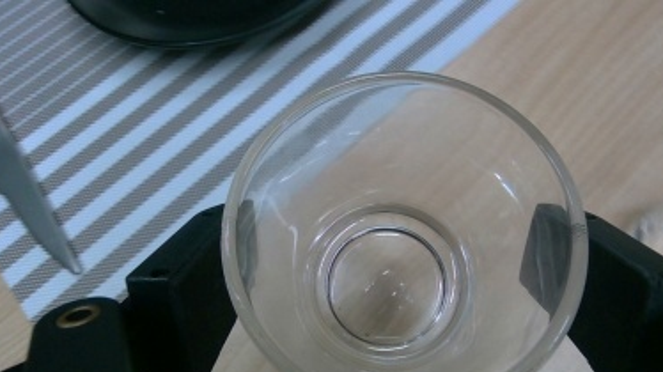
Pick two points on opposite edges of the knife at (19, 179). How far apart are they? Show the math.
Physical span ≈ 2.1 cm
Endpoints: (0, 191), (32, 173)
Span in the image = sqrt((32 - 0)^2 + (191 - 173)^2) = 37 px
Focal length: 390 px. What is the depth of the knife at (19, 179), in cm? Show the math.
Distance = focal length * physical span / span in the image = 390 * 2.1 / 37 = 22.1 cm
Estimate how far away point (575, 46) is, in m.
0.227
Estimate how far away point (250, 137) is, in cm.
22.4
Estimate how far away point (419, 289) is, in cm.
16.4
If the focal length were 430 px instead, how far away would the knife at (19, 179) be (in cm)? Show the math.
Distance = focal length * physical span / span in the image = 430 * 2.1 / 37 = 24.4 cm
